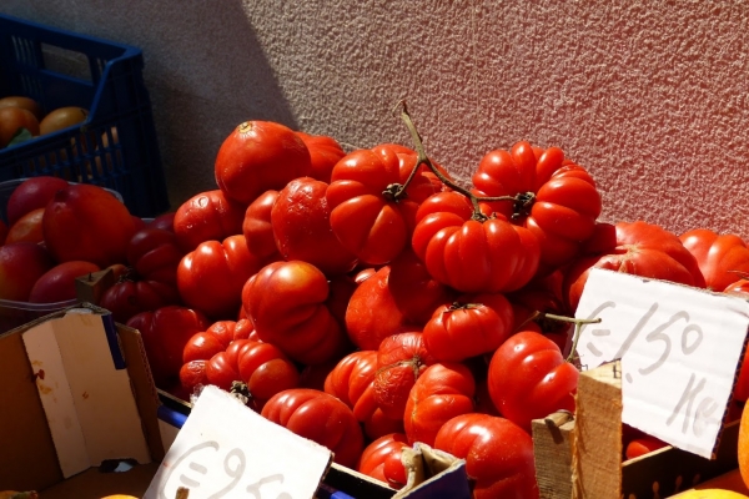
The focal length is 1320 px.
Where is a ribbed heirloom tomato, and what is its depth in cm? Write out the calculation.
Pixel: (543, 197)
Opposite edges: (494, 150), (586, 238)
Size in pixels = sqrt((586 - 494)^2 + (238 - 150)^2) = 127 px
Physical size ≈ 10.2 cm
Depth = focal length * physical size / size in pixels = 1320 * 10.2 / 127 = 106.0 cm
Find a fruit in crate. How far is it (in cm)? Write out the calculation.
Pixel: (88, 226)
Opposite edges: (45, 211), (129, 240)
Size in pixels = sqrt((129 - 45)^2 + (240 - 211)^2) = 89 px
Physical size ≈ 8.5 cm
Depth = focal length * physical size / size in pixels = 1320 * 8.5 / 89 = 126.1 cm
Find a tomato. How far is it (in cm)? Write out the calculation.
Pixel: (633, 257)
Opposite edges: (569, 266), (690, 253)
Size in pixels = sqrt((690 - 569)^2 + (266 - 253)^2) = 122 px
Physical size ≈ 9.6 cm
Depth = focal length * physical size / size in pixels = 1320 * 9.6 / 122 = 103.9 cm
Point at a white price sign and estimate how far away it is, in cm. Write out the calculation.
Pixel: (665, 353)
Opposite edges: (598, 268), (720, 426)
Size in pixels = sqrt((720 - 598)^2 + (426 - 268)^2) = 200 px
Physical size ≈ 13.6 cm
Depth = focal length * physical size / size in pixels = 1320 * 13.6 / 200 = 89.8 cm
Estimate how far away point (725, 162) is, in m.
1.14
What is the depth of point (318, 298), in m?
1.09
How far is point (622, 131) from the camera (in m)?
1.21
